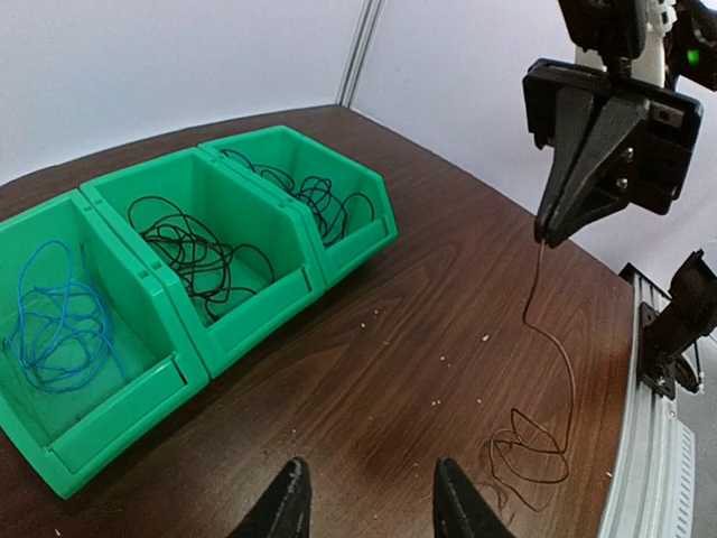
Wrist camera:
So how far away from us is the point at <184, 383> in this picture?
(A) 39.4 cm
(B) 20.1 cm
B
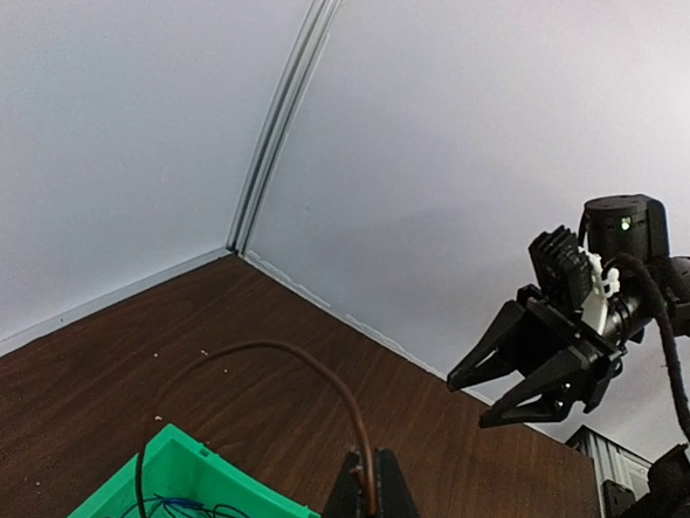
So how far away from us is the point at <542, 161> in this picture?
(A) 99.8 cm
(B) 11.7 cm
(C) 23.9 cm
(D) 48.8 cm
D
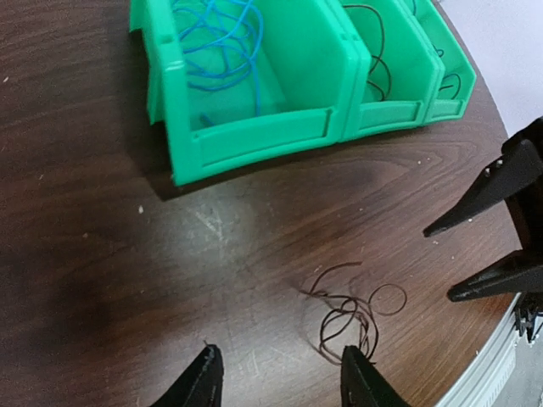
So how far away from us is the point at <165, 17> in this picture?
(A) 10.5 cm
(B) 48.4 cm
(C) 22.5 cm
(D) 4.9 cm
A
